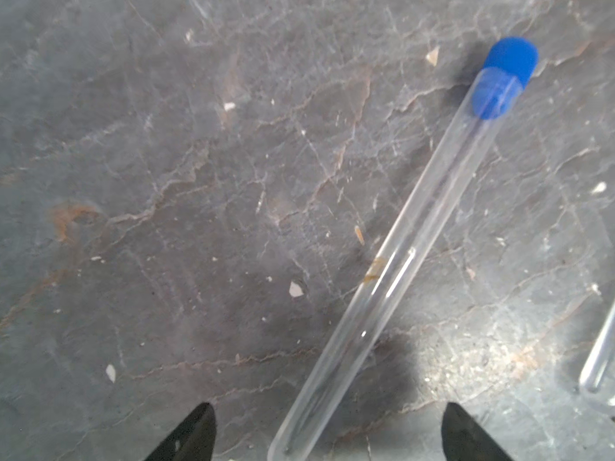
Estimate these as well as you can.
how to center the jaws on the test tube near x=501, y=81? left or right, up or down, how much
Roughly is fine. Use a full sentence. The sideways and vertical offset from the gripper's axis to the test tube near x=501, y=81 is 58 millimetres right and 92 millimetres up.
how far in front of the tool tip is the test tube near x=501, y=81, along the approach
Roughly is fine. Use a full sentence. For the fingertips to be even with the test tube near x=501, y=81, the arm must advance 48 millimetres.
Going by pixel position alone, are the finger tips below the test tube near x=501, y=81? Yes.
